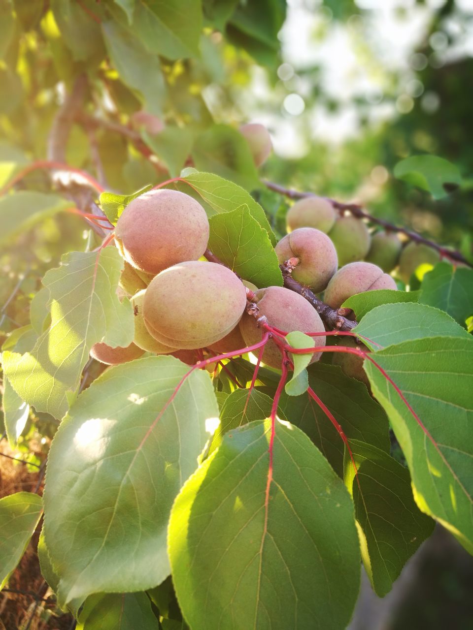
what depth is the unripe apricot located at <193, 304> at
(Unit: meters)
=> approximately 0.247 m
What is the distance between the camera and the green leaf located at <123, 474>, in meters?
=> approximately 0.231 m
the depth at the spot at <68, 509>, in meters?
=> approximately 0.229 m
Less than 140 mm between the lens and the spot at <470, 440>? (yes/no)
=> no
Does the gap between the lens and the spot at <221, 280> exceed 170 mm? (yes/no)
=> yes
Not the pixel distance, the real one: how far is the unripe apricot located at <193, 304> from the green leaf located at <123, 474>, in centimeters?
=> approximately 6.1 cm
